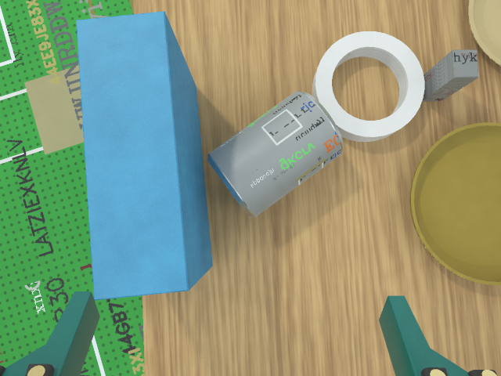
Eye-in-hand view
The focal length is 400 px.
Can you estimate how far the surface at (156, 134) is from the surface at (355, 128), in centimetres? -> 21
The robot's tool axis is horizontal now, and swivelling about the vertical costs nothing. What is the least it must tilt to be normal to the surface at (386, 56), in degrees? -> 0
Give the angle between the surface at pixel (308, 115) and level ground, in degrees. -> 10
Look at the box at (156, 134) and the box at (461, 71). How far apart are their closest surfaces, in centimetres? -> 23
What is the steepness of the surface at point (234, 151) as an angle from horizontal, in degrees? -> 33
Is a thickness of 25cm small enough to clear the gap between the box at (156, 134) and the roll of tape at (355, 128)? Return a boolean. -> false
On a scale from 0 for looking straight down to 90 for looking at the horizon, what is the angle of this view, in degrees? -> 5
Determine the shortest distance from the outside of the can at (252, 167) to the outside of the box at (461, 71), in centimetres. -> 11
